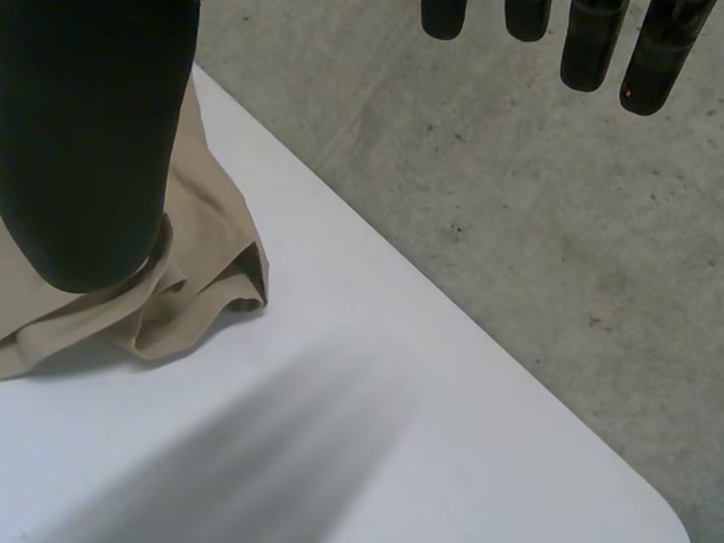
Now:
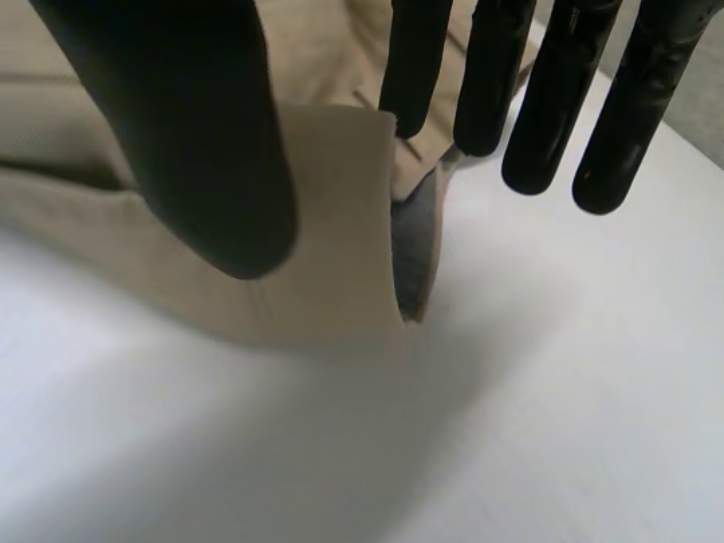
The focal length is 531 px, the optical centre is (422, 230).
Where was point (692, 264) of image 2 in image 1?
[359, 401]
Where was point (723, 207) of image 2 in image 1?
[417, 324]
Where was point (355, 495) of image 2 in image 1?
out of view
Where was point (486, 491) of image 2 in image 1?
out of view
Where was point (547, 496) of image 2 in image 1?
out of view
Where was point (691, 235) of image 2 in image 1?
[369, 366]
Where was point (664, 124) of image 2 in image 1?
[383, 238]
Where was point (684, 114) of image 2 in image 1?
[399, 231]
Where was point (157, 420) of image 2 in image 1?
out of view
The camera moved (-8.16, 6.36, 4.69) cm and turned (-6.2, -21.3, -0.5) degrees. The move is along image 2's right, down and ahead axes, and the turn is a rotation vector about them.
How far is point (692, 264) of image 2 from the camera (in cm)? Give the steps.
Same point in image 1: (359, 401)
Lens distortion: small
With the camera's turn undone = (359, 401) rotated by (6.2, 21.3, 0.5) degrees = (558, 343)
Parallax in x = 558 - 692 = -134 px
Pixels from centre = 558 - 422 = 136 px
Depth = (focal length * move right - pixels from centre * move ahead) / parallax = (531 * (-8.16) - 136 * 4.69) / (-134) = (-4332.96 - 637.84) / (-134) = -4970.8 / (-134) = 37.1 cm
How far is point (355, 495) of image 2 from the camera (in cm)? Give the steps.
Same point in image 1: out of view, so can't triangulate
Depth: about 14.9 cm
